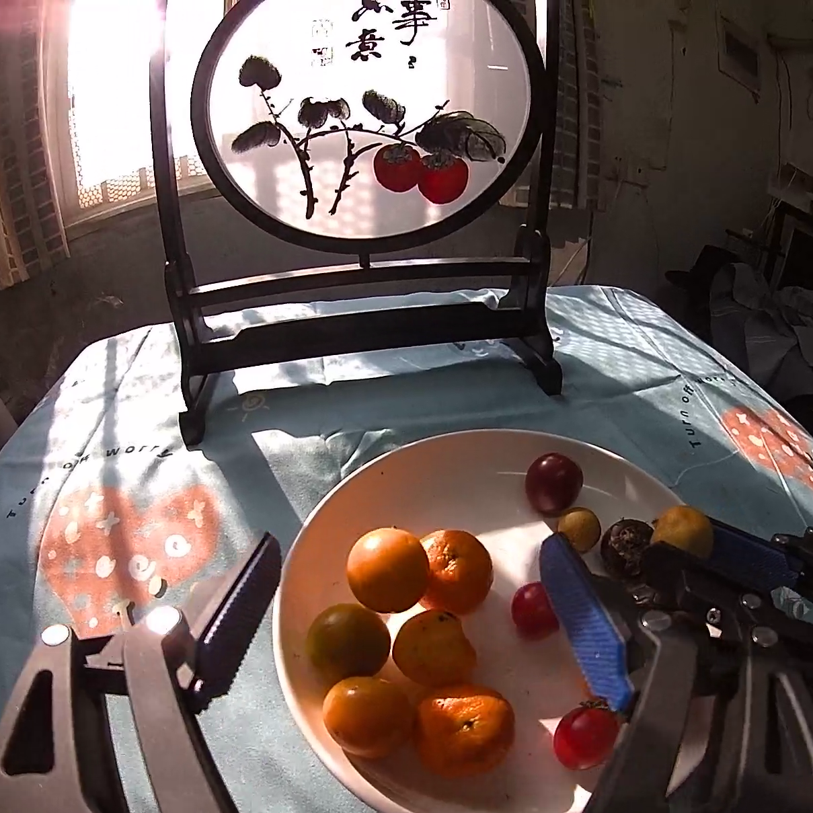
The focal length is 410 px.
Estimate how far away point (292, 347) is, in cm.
38.0
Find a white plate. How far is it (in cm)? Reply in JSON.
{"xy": [451, 481], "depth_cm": 27.4}
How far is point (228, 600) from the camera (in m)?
0.089
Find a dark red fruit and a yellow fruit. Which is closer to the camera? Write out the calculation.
Dark red fruit: at (552, 481), depth ~ 24.8 cm
Yellow fruit: at (433, 651), depth ~ 16.2 cm
Depths: 16.2 < 24.8
Closer to the camera: yellow fruit
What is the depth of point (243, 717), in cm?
15.9
